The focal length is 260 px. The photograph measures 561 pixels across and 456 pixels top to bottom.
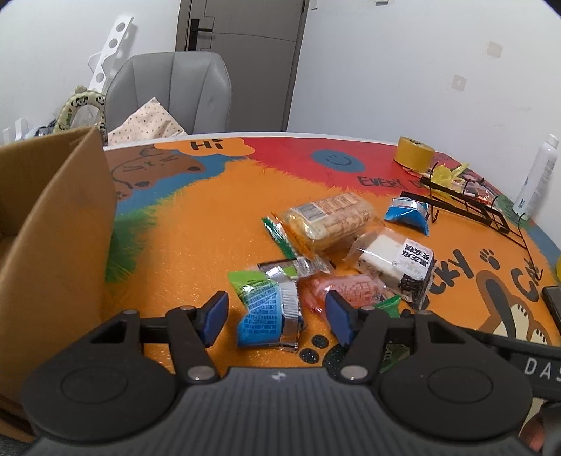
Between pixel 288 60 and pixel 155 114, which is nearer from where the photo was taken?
pixel 155 114

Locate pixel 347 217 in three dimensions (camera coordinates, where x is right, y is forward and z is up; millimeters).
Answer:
(55, 205, 13)

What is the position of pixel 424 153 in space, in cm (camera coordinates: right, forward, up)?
(28.5, 43.6, 15.8)

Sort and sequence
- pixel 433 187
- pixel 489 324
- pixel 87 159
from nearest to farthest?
pixel 87 159 → pixel 489 324 → pixel 433 187

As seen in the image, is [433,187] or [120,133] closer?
[433,187]

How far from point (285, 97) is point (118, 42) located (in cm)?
128.8

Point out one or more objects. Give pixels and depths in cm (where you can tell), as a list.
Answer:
- grey chair (171, 92): 80.7 cm
- small blue packet (408, 214): 28.0 cm
- white spray bottle (536, 179)
- black wire rack (473, 207)
- orange-red packet (350, 289): 17.3 cm
- white-and-black rice cake packet (396, 263): 19.5 cm

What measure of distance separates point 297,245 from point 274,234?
45 mm

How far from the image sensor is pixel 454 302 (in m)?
0.20

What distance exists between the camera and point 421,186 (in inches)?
16.05

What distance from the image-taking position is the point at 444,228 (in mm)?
310

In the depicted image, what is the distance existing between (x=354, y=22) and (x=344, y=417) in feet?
5.10

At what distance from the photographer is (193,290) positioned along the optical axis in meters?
0.18

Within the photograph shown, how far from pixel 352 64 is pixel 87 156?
1.38 meters

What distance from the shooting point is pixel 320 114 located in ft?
4.87

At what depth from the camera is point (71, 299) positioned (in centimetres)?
9.4

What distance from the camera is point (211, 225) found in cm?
24.4

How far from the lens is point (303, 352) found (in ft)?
0.51
